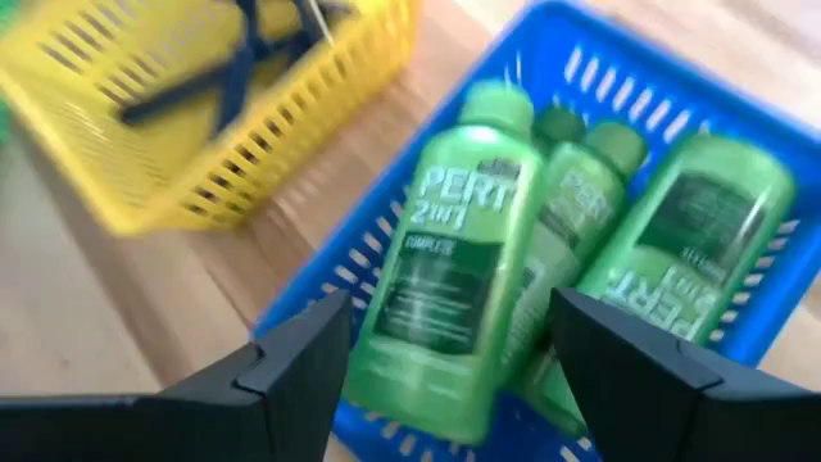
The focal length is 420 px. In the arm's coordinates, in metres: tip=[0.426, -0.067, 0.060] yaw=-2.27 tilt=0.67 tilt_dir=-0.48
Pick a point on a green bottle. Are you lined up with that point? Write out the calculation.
Green bottle: pixel (423, 371)
Spot straight below the gripper: (459, 302)
Error right in the image ≈ -0.009 m
Error up in the image ≈ -0.017 m
Image right, in the arm's axes = (cos(yaw), sin(yaw)) = (cos(-2.27), sin(-2.27)) = (-0.644, -0.765)
Image up, in the arm's axes = (-sin(yaw), cos(yaw)) = (0.765, -0.644)
Move = error right * image right + error up * image up = -0.009 * (-0.644, -0.765) + (-0.017) * (0.765, -0.644) = (-0.007, 0.018) m
New position = tip + move = (0.426, -0.067) + (-0.007, 0.018) = (0.419, -0.049) m
Length of the move = sqrt((-0.007)^2 + 0.018^2) = 0.019 m
Lined up (within 0.02 m)? 0.019 < 0.02, so yes
